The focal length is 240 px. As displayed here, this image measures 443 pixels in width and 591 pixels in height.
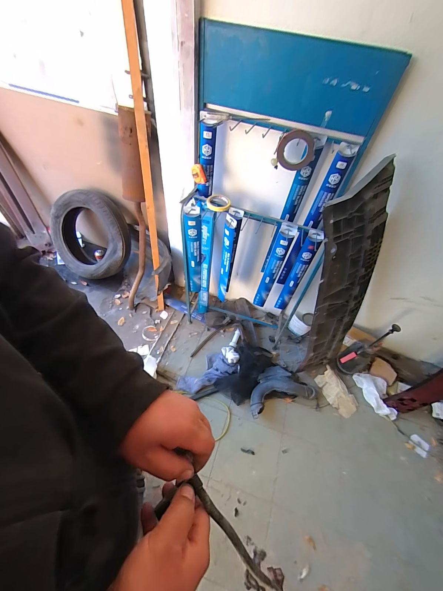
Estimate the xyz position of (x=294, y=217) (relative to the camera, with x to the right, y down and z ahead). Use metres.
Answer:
(0.317, -0.336, 1.048)

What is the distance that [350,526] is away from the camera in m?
1.073

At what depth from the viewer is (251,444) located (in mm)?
1235

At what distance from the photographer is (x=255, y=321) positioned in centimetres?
162.3

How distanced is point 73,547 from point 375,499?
1.462 meters

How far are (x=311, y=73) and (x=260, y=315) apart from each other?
1.279m

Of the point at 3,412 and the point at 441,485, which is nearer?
the point at 3,412

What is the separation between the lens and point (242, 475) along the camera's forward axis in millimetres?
1172

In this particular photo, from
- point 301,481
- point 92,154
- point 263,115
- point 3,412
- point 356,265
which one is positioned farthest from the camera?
point 92,154

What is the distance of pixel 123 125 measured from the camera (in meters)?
1.052

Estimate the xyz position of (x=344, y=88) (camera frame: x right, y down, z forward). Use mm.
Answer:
(370, -622, 727)

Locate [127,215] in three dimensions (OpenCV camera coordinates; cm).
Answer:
(-61.2, -51.6, 157.2)

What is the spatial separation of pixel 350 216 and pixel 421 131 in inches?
11.73

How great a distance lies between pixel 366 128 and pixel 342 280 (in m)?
0.536

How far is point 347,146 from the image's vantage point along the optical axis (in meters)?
0.811

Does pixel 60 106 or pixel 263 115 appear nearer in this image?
pixel 263 115

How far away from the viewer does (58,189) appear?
1.629 metres

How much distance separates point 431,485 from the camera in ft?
3.893

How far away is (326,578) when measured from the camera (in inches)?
38.71

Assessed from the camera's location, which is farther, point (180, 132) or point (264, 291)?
point (264, 291)

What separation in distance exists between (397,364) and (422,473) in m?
0.555

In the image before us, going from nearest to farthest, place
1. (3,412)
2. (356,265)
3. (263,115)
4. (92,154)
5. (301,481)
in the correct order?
(3,412), (263,115), (356,265), (301,481), (92,154)

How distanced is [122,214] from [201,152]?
85.8 cm
